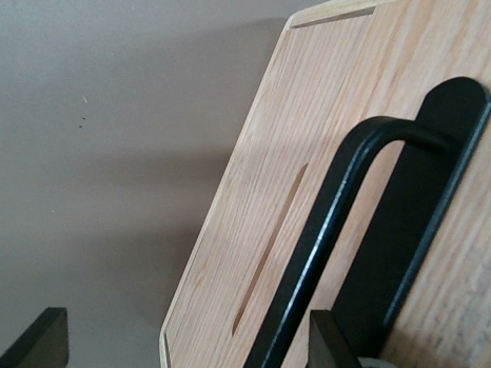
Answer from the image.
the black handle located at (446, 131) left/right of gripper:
right
